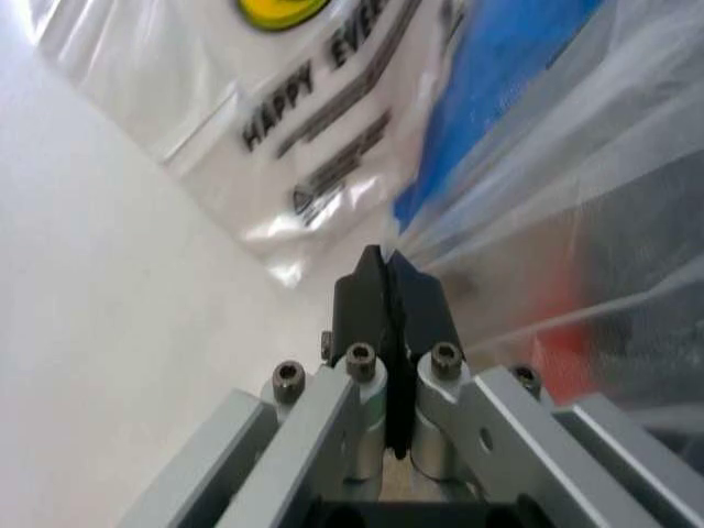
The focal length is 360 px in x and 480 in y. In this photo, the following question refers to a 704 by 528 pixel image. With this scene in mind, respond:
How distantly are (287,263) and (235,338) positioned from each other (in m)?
0.088

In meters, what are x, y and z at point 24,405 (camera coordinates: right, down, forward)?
(-0.263, 0.083, 0.282)

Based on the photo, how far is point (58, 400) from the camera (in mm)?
297

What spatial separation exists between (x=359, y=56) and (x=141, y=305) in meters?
0.240

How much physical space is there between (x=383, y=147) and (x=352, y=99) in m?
0.044

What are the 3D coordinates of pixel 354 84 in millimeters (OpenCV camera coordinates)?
(3, -106, 273)

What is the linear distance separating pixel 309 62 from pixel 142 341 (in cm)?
23.6

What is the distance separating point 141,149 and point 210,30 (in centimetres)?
8.7

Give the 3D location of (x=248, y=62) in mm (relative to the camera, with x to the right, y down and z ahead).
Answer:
(-73, -109, 251)

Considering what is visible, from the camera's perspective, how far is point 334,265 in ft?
1.388

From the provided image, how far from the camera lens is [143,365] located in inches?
12.96

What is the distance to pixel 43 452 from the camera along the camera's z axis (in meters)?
0.305

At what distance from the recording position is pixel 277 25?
23.9cm

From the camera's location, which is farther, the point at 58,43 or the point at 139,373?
the point at 139,373

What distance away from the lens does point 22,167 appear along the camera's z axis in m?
0.229

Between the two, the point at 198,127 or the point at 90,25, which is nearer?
the point at 90,25

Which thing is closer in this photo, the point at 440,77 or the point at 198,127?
the point at 198,127

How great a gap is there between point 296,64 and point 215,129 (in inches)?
2.86

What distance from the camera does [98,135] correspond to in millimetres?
246

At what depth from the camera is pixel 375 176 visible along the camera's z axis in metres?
0.320

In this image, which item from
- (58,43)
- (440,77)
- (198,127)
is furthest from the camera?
(440,77)

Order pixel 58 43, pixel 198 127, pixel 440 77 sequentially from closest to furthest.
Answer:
pixel 58 43 → pixel 198 127 → pixel 440 77

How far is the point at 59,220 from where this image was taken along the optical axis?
251mm
